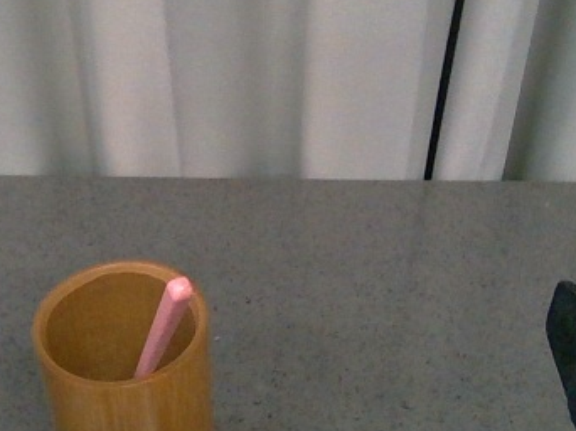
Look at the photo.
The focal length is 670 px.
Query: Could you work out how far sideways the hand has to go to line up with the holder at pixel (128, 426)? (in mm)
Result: Left 40 millimeters.
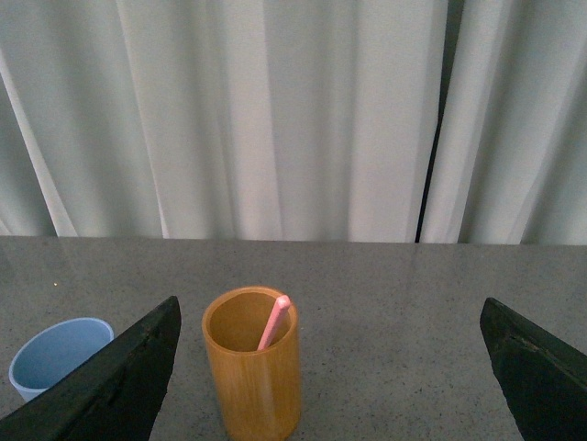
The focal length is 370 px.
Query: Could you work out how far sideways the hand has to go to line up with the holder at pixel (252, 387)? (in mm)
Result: Left 41 millimeters.
